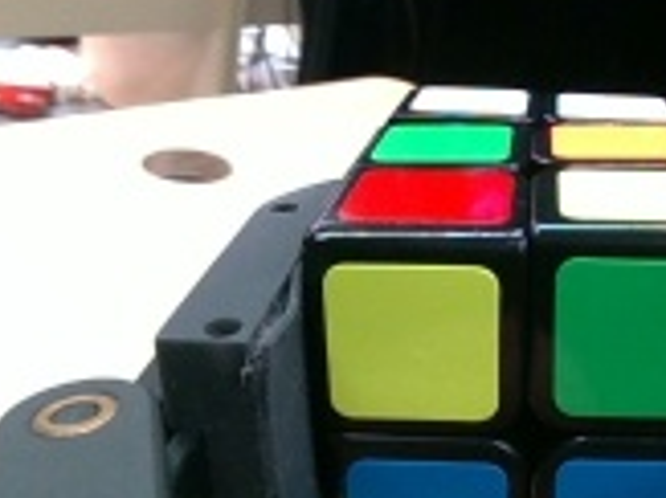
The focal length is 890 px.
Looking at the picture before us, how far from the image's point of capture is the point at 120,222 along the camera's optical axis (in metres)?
0.442

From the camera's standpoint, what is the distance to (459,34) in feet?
4.783

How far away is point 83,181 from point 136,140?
0.207ft

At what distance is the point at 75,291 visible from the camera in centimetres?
38.3

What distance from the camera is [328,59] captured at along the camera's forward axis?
1603 millimetres

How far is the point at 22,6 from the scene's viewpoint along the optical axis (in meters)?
1.704

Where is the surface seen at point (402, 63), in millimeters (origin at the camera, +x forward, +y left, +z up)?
(1580, -127, 330)

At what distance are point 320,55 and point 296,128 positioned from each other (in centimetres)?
105.4

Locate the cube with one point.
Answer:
(639, 397)

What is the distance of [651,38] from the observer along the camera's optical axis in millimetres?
1243

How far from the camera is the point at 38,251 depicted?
1.347 feet

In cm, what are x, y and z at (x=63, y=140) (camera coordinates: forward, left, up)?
(51.6, 14.0, 5.9)

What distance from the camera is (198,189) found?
48.3cm
